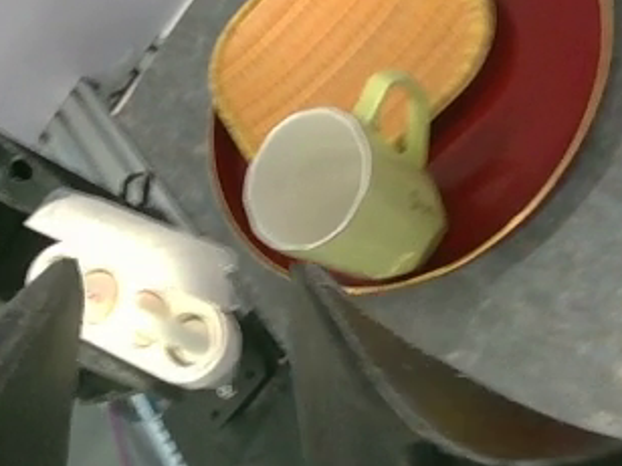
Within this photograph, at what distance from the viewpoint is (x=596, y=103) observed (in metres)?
0.451

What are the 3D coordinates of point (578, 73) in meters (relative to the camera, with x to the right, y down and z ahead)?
(0.156, -0.095, 0.486)

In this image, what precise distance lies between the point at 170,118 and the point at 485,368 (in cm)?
36.3

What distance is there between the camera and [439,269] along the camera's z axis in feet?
1.634

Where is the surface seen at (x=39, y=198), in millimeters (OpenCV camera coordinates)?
(-87, -11, 245)

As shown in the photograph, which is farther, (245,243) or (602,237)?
(245,243)

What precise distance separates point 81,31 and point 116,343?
62.7 cm

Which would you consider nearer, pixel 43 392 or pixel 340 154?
pixel 43 392

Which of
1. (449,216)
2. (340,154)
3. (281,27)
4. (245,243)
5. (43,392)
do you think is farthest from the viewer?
(281,27)

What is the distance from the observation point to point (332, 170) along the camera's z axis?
44.9 centimetres

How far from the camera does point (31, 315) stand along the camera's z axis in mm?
109

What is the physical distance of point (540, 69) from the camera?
0.503 metres

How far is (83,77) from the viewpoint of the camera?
80.2 cm

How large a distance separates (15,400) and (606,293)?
40.8cm

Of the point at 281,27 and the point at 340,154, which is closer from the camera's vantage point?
the point at 340,154

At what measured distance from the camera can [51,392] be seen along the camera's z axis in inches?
4.50

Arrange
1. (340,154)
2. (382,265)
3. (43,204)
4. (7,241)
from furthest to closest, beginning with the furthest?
(382,265) → (340,154) → (7,241) → (43,204)

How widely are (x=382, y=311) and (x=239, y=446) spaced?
14.0cm

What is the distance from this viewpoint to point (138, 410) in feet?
2.048

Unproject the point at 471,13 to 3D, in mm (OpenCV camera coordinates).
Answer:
(101, -141, 513)

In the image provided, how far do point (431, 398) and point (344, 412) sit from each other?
0.018 meters

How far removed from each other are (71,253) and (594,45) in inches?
14.57

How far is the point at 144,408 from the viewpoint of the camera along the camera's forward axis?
62.0 centimetres
